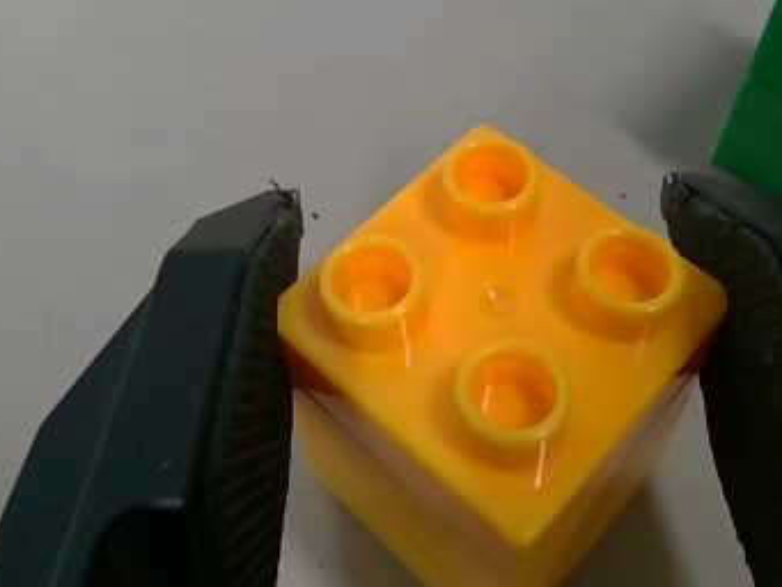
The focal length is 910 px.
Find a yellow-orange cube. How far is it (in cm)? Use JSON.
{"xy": [494, 342], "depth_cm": 7.8}
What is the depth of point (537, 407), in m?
0.078
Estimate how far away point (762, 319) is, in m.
0.078
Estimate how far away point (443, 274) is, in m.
0.087
